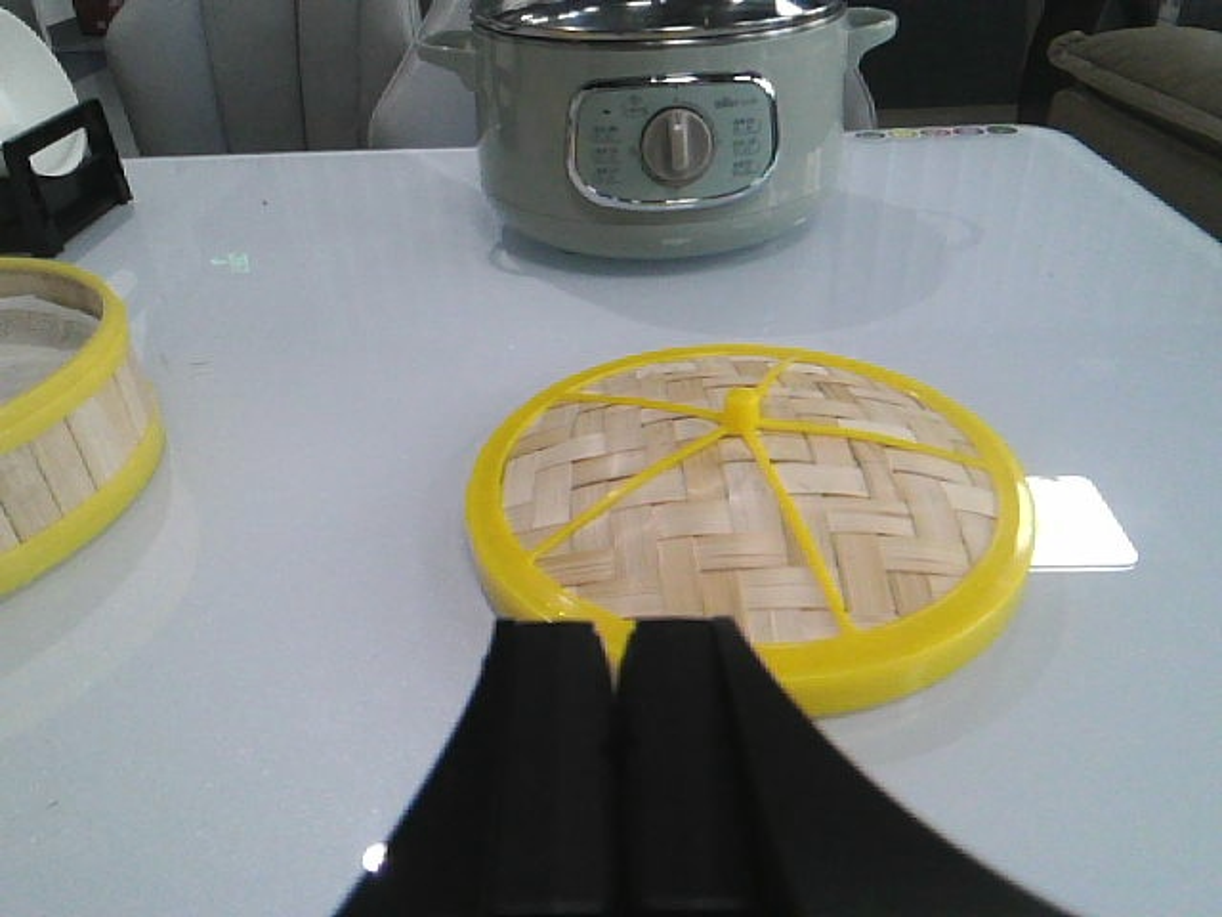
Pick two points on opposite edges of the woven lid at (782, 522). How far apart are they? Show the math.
True size ≈ 21.5 cm
Edge pixels: (491, 441), (1019, 589)
Size in the image = √((1019 - 491)² + (589 - 441)²) = 548 px
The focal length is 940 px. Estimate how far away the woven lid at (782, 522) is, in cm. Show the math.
Distance from the camera = focal length · true size / size in the image = 940 · 21.5 / 548 = 36.9 cm
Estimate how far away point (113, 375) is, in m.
0.41
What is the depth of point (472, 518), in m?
0.37
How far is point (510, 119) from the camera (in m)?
0.58
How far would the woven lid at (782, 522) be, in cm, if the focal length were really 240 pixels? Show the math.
Distance from the camera = focal length · true size / size in the image = 240 · 21.5 / 548 = 9.4 cm
